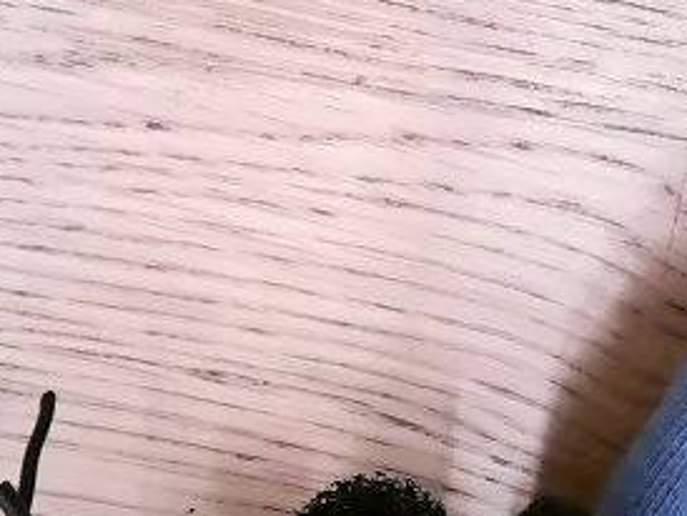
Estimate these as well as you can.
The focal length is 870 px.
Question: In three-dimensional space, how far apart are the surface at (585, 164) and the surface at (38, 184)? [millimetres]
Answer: 58

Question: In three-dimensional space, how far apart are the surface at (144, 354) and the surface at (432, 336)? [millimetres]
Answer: 30

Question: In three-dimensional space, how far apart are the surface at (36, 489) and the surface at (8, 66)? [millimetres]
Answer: 43

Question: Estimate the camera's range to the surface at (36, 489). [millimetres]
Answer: 93

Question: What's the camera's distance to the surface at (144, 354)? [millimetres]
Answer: 93

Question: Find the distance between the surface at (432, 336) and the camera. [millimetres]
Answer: 95

